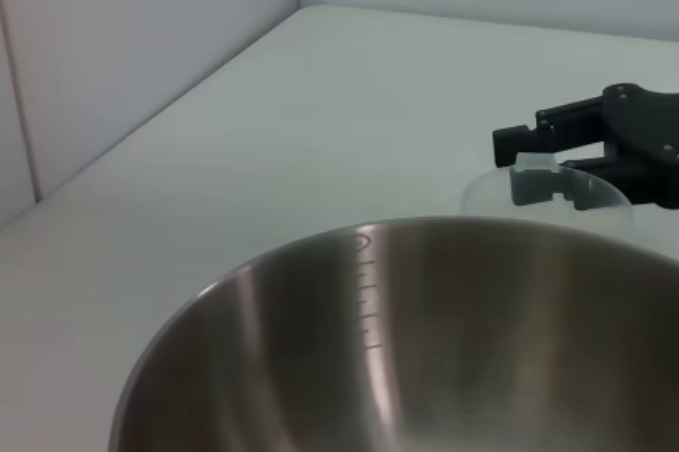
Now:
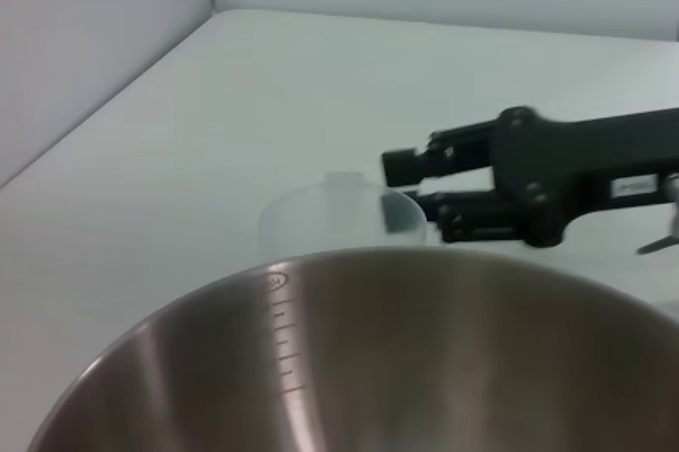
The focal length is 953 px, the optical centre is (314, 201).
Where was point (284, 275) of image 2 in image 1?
[367, 238]
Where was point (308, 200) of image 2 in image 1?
[387, 183]
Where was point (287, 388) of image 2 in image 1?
[367, 345]
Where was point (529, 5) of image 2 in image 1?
[611, 11]
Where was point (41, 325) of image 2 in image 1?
[135, 281]
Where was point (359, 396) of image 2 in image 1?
[434, 356]
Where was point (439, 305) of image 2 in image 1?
[515, 275]
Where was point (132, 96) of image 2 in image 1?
[221, 80]
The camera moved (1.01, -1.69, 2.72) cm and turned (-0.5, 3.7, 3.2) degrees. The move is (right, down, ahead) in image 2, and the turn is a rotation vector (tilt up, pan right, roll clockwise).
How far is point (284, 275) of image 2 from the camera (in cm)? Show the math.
Match in image 1: (367, 238)
Lens distortion: small
Without the rotation = (367, 238) rotated by (0.5, -3.7, -3.2) degrees = (307, 228)
Shift in y = 228 - 275 = -47 px
Pixels from centre = 228 - 201 = 27 px
Depth = (focal length * move down - pixels from centre * move ahead) / shift = (953 * (-1.69) - 27 * 2.72) / (-47) = (-1610.57 - 73.44) / (-47) = -1684.01 / (-47) = 35.8 cm
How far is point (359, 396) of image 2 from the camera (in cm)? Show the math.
Match in image 1: (434, 356)
Lens distortion: small
Without the rotation = (434, 356) rotated by (0.5, -3.7, -3.2) degrees = (380, 341)
Shift in y = 341 - 396 = -55 px
Pixels from centre = 341 - 201 = 140 px
Depth = (focal length * move down - pixels from centre * move ahead) / shift = (953 * (-1.69) - 140 * 2.72) / (-55) = (-1610.57 - 380.8) / (-55) = -1991.37 / (-55) = 36.2 cm
